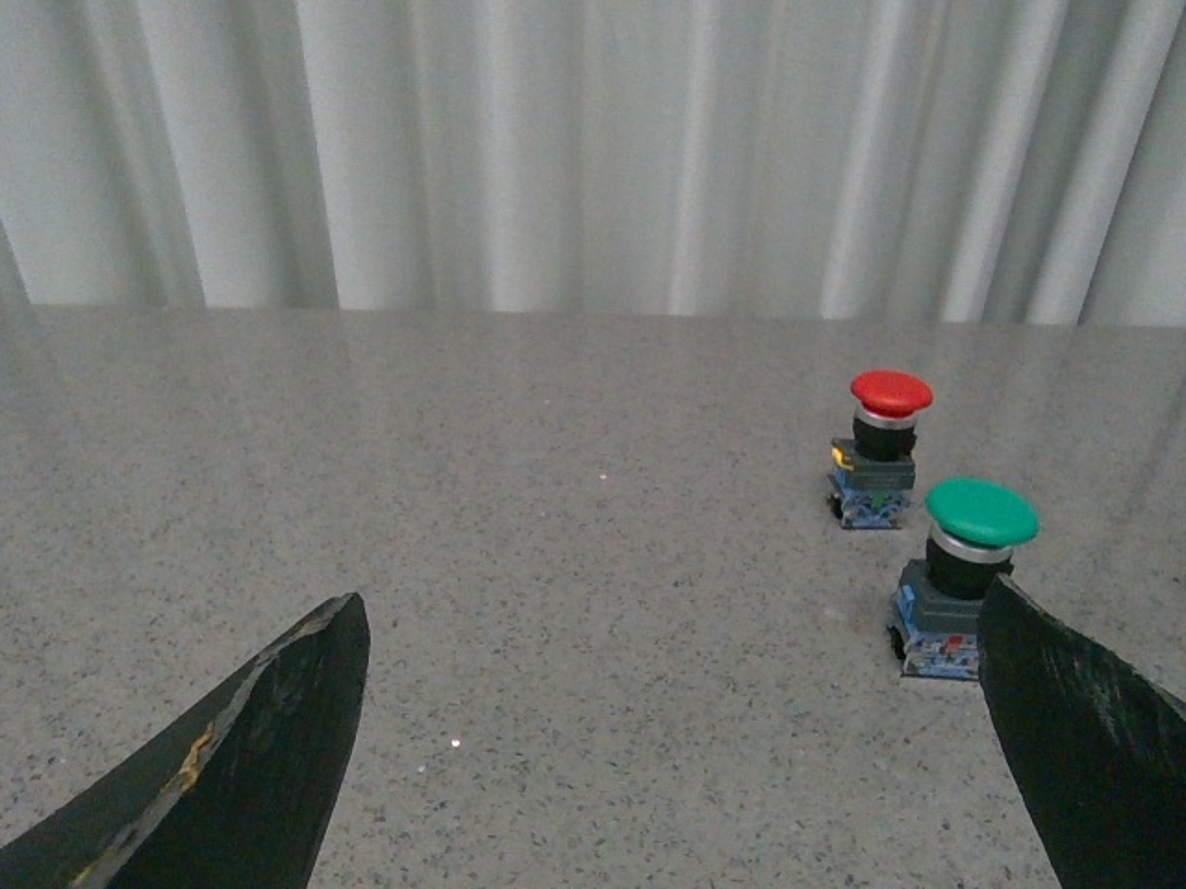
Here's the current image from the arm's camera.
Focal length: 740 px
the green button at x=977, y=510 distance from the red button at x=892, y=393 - 10.3 centimetres.
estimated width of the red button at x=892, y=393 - 3.6 centimetres.
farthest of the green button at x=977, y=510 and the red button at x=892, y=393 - The red button.
